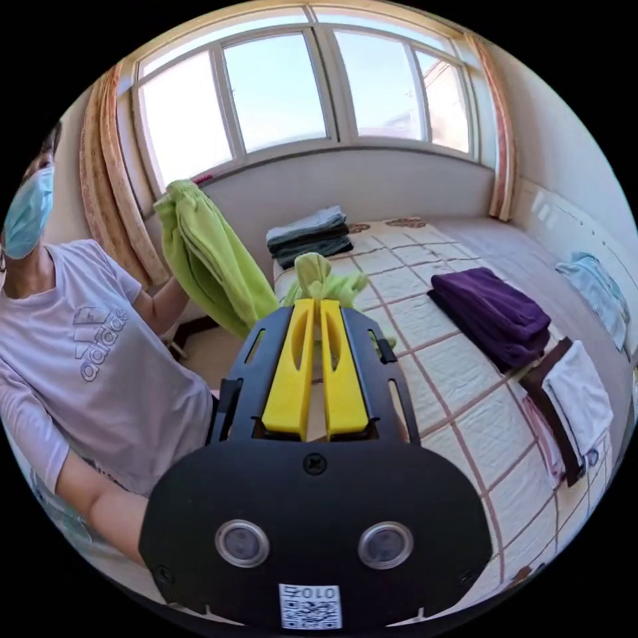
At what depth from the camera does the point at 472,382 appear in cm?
34.2

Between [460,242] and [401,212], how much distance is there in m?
0.513

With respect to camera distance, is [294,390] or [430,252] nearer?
[294,390]

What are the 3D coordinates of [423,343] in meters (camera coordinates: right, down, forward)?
(0.277, 0.049, 0.446)

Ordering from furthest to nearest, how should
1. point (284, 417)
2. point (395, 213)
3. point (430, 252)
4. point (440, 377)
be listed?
point (395, 213) → point (430, 252) → point (440, 377) → point (284, 417)

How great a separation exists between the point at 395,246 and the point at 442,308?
0.490 meters

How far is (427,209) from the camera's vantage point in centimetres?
112.5

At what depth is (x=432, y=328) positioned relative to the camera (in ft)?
1.554

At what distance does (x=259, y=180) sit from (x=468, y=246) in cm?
129.5

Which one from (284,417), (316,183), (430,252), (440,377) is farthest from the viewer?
(316,183)

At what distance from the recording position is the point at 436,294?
528 millimetres

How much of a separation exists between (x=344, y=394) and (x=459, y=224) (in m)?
1.628

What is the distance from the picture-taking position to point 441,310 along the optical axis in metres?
0.512

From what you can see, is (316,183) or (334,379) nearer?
(334,379)

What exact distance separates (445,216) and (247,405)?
1.793 meters

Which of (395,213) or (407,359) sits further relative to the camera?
(395,213)

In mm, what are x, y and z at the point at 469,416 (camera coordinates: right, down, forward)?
(325, 196, 294)

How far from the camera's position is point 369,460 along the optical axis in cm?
4.5

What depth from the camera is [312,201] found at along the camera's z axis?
1.052 m

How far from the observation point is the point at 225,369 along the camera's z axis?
132.7 centimetres

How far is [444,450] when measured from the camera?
0.262m

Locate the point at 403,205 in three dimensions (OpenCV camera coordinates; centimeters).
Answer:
(61.0, -86.4, 110.7)
